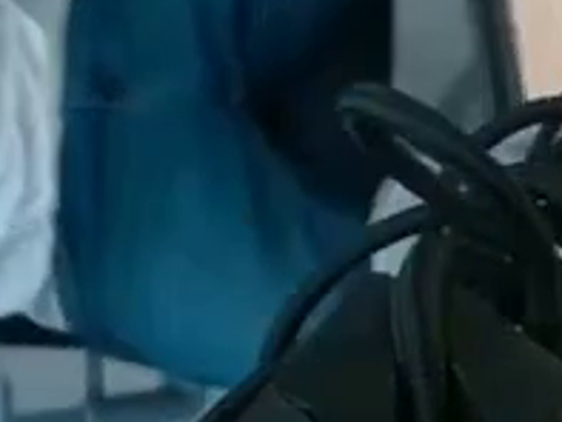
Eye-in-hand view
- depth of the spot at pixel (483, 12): 35.5 cm
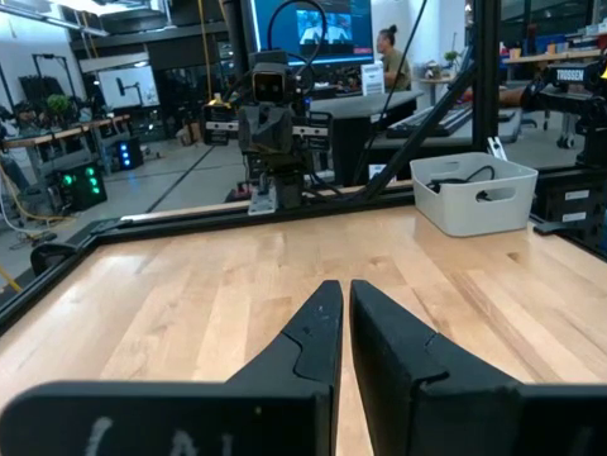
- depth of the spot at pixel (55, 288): 60.2 cm
